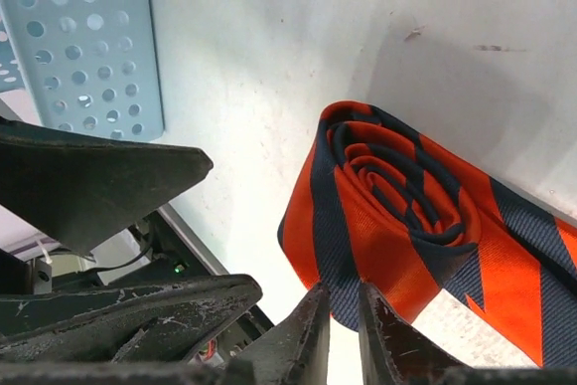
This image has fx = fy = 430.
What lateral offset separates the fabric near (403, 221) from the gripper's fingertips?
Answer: 0.021 metres to the right.
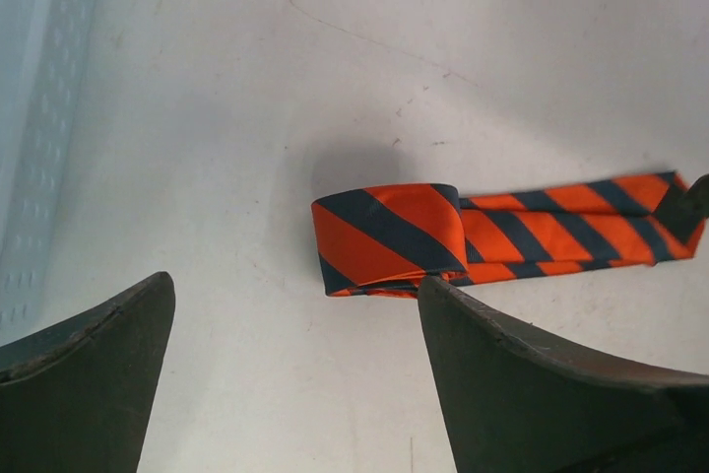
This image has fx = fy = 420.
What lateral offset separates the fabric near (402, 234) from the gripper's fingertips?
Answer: 0.053 metres to the right.
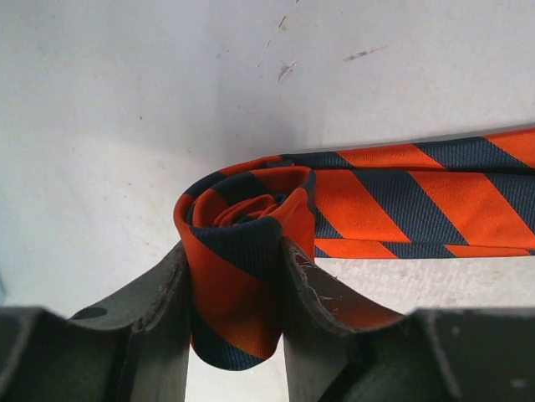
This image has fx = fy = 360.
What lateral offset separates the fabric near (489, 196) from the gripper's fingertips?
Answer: 0.110 metres to the right.
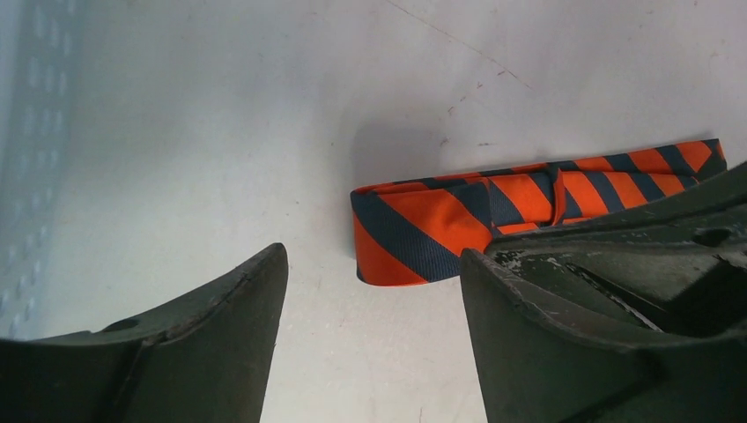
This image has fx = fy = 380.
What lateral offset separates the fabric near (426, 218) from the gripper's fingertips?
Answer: 0.027 metres to the right.
